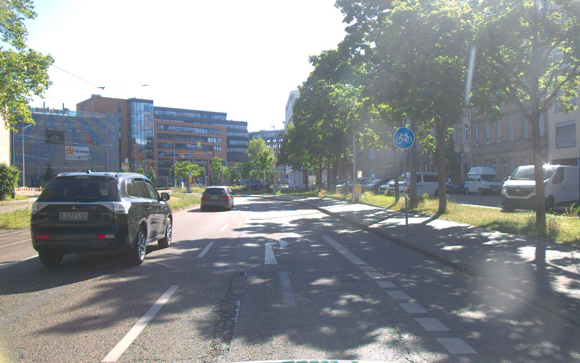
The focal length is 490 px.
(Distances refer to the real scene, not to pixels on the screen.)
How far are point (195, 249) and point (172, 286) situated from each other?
4.45 m

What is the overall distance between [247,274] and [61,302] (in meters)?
3.05

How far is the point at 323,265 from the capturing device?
31.0 ft

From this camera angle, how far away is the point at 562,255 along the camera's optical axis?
9.42m

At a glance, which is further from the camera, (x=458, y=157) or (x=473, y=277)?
(x=458, y=157)

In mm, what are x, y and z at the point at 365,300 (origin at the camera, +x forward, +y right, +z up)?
(6582, 950, -1570)

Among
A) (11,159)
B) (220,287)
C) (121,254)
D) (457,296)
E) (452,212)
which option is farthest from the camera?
(11,159)

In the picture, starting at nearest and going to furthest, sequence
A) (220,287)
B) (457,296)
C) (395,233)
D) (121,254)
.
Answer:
(457,296) < (220,287) < (121,254) < (395,233)

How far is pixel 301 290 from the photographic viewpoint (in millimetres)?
7133

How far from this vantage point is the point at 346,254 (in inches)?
439

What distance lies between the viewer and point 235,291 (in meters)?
7.15

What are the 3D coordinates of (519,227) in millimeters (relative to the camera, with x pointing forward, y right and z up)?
(13258, 6118, -1266)

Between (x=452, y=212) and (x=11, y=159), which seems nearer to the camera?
(x=452, y=212)

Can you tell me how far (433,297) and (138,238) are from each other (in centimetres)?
517

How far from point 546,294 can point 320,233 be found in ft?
32.0

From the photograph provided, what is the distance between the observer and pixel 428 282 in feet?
25.7

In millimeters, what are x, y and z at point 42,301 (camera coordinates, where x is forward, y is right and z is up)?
(6862, -3548, -1642)

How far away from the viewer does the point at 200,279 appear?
809 cm

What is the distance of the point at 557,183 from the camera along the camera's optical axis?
66.3ft

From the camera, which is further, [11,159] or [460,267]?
[11,159]

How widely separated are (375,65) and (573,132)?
25.9 meters

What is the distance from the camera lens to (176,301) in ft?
21.6

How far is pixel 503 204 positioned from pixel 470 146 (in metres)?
35.4
